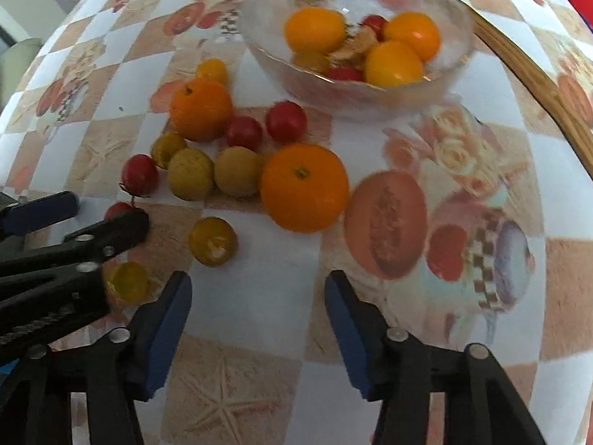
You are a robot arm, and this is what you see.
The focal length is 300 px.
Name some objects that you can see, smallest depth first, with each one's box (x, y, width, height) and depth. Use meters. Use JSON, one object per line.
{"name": "red cherry tomato", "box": [426, 224, 42, 58], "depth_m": 0.116}
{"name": "orange tangerine", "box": [364, 41, 60, 46], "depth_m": 0.120}
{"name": "red cherry tomato", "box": [325, 64, 39, 17], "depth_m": 0.135}
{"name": "yellow cherry tomato", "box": [108, 262, 42, 42], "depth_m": 0.136}
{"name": "red cherry tomato", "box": [266, 101, 41, 43], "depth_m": 0.141}
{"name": "orange tangerine", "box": [284, 6, 62, 49], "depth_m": 0.142}
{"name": "red cherry tomato", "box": [361, 14, 26, 27], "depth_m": 0.145}
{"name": "red cherry tomato", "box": [226, 116, 37, 36], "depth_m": 0.145}
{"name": "red cherry tomato", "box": [121, 154, 38, 43], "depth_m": 0.154}
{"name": "yellow cherry tomato", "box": [195, 58, 34, 28], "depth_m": 0.167}
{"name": "red cherry tomato", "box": [196, 11, 26, 18], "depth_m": 0.219}

